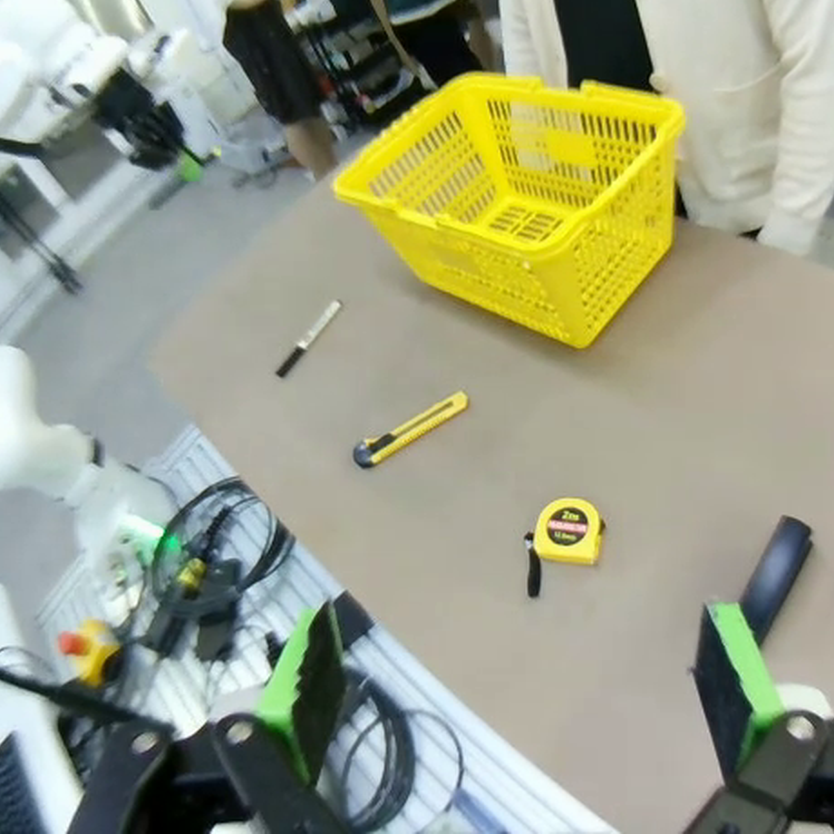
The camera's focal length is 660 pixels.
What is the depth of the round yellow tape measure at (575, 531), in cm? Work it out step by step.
True size: about 7.3 cm
Opposite edges: (530, 556), (600, 518)
Apparent size = sqrt((600 - 530)^2 + (556 - 518)^2) = 80 px
Distance from the camera = focal length * true size / apparent size = 660 * 7.3 / 80 = 60.2 cm
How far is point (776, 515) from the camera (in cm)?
54.9
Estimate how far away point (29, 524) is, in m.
2.28
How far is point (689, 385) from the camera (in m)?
0.65
